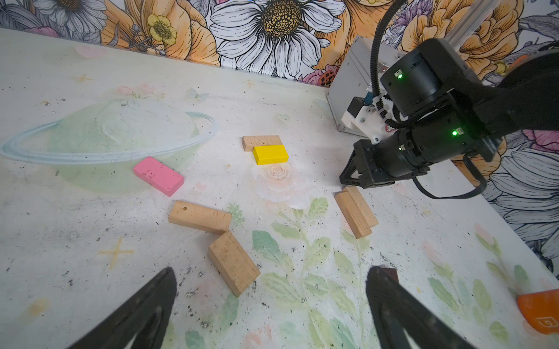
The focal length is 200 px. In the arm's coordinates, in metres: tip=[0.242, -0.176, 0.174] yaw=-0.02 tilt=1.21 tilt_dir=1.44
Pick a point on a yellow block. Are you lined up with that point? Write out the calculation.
Yellow block: at (268, 154)
Where the gripper would land if it went straight down: (226, 323)
Error right in the image ≈ 0.038 m
Error up in the image ≈ 0.231 m
Image right, in the arm's axes = (cos(yaw), sin(yaw)) = (cos(-0.02), sin(-0.02)) = (1.000, -0.020)
Image up, in the arm's axes = (-sin(yaw), cos(yaw)) = (0.020, 1.000)
Move = error right · image right + error up · image up = 0.038 · (1.000, -0.020) + 0.231 · (0.020, 1.000) = (0.043, 0.230) m
Goal = tip + move = (0.242, -0.176) + (0.043, 0.230) = (0.285, 0.054) m
Length of the move = √(0.043² + 0.230²) = 0.234 m
Lined up (within 0.02 m)? 0.234 ≥ 0.02, so no
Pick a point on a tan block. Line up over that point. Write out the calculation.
Tan block: at (233, 263)
Where the gripper would land if it went straight down: (226, 323)
Error right in the image ≈ -0.004 m
Error up in the image ≈ 0.048 m
Image right, in the arm's axes = (cos(yaw), sin(yaw)) = (cos(-0.02), sin(-0.02)) = (1.000, -0.020)
Image up, in the arm's axes = (-sin(yaw), cos(yaw)) = (0.020, 1.000)
Move = error right · image right + error up · image up = -0.004 · (1.000, -0.020) + 0.048 · (0.020, 1.000) = (-0.003, 0.048) m
Goal = tip + move = (0.242, -0.176) + (-0.003, 0.048) = (0.239, -0.128) m
Length of the move = √((-0.003)² + 0.048²) = 0.048 m
Lined up already (within 0.02 m)? 0.048 ≥ 0.02, so no
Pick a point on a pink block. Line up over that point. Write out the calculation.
Pink block: at (150, 170)
Where the gripper would land if it went straight down: (226, 323)
Error right in the image ≈ -0.130 m
Error up in the image ≈ 0.157 m
Image right, in the arm's axes = (cos(yaw), sin(yaw)) = (cos(-0.02), sin(-0.02)) = (1.000, -0.020)
Image up, in the arm's axes = (-sin(yaw), cos(yaw)) = (0.020, 1.000)
Move = error right · image right + error up · image up = -0.130 · (1.000, -0.020) + 0.157 · (0.020, 1.000) = (-0.127, 0.160) m
Goal = tip + move = (0.242, -0.176) + (-0.127, 0.160) = (0.115, -0.016) m
Length of the move = √((-0.127)² + 0.160²) = 0.204 m
Lined up already (within 0.02 m)? 0.204 ≥ 0.02, so no
